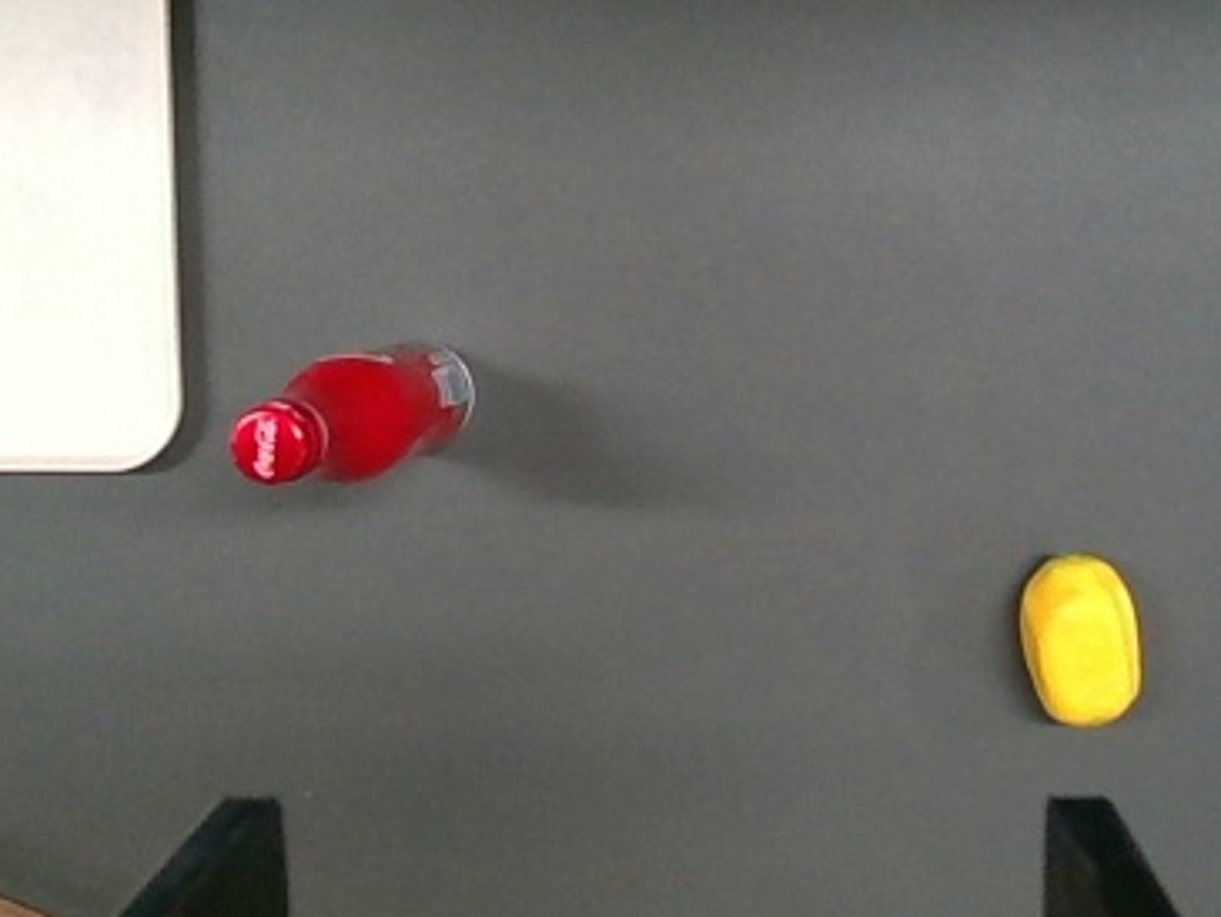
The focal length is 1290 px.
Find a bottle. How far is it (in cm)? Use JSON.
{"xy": [356, 413], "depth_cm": 48.0}
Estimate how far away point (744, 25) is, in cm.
60.0
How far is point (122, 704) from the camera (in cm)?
63.1
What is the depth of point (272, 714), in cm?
63.0
